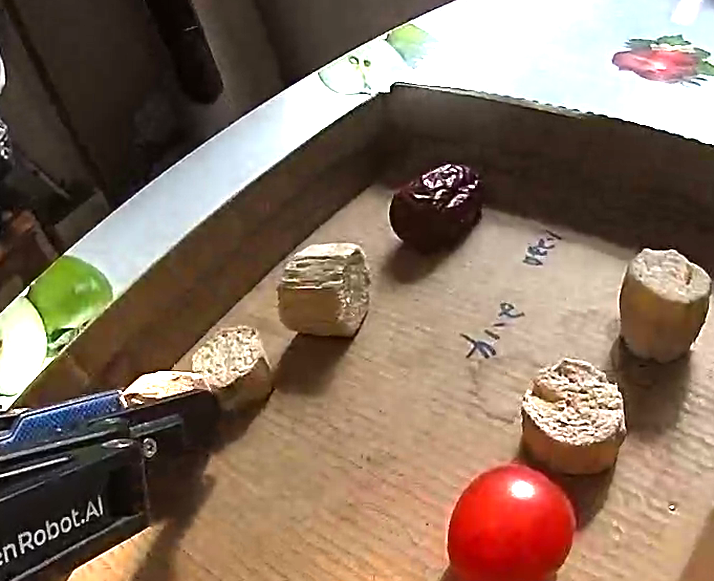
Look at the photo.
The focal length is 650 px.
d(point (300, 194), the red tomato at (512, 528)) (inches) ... 7.2
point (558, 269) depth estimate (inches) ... 8.8
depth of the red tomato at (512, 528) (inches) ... 5.1
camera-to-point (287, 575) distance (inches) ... 6.3
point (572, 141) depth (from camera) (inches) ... 9.7
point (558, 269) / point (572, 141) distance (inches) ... 2.3
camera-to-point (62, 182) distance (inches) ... 71.7
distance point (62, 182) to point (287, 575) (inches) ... 75.9
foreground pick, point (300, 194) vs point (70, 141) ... point (300, 194)
